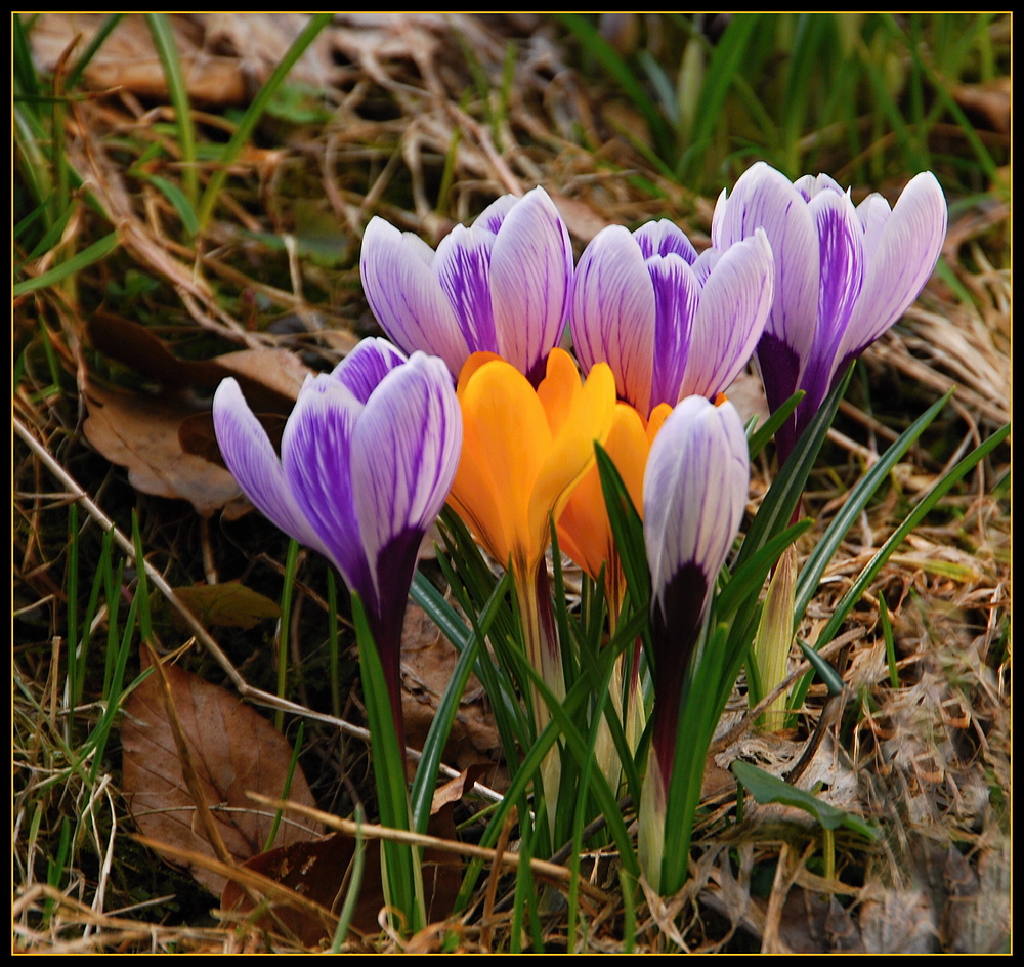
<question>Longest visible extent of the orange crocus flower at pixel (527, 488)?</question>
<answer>~88 mm</answer>
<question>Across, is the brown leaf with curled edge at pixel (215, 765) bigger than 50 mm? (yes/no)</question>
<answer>no</answer>
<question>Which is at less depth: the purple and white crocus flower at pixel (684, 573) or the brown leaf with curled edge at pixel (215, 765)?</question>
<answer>the purple and white crocus flower</answer>
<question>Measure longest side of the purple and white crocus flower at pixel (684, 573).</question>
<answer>~86 mm</answer>
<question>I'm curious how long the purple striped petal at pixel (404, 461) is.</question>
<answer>~43 mm</answer>
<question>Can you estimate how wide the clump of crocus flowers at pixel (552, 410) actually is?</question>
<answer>~138 mm</answer>
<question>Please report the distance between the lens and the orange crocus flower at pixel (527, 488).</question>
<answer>~289 mm</answer>
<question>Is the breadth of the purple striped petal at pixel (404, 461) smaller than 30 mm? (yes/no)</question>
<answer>yes</answer>
